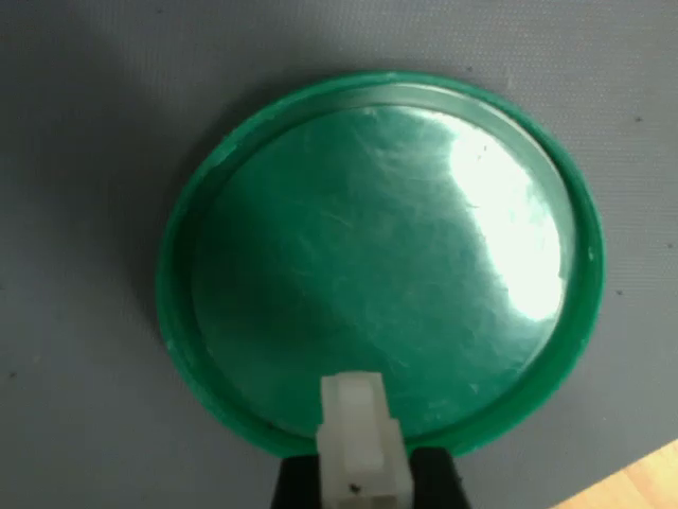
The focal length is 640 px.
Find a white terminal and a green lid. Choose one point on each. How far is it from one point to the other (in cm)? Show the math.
White terminal: at (363, 445), depth ~ 9.4 cm
Green lid: at (380, 255), depth ~ 13.1 cm
Offset in the image plane ~ 2.8 cm
Depth offset = 13.1 - 9.4 = 3.7 cm
Distance = sqrt(offset in the image plane**2 + depth offset**2) = sqrt(2.8**2 + 3.7**2) = 4.6 cm
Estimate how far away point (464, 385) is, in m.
0.144
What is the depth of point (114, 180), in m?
0.125
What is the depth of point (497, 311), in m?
0.137
